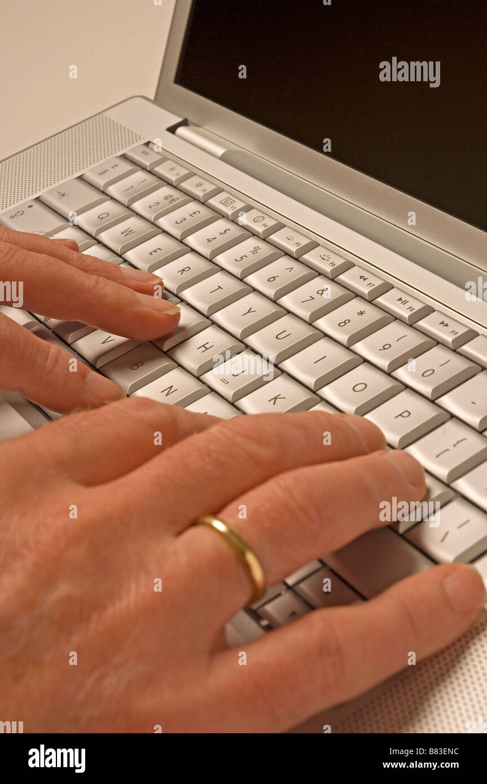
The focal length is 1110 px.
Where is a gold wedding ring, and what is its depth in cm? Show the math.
Position in the image: (240, 552)
Endpoints: (210, 514), (264, 589)
Size in pixels = sqrt((264 - 210)^2 + (589 - 514)^2) = 92 px
True size ≈ 1.9 cm
Distance = focal length * true size / size in pixels = 1110 * 1.9 / 92 = 22.9 cm
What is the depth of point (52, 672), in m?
0.220
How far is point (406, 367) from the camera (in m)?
0.277
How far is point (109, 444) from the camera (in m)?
0.252
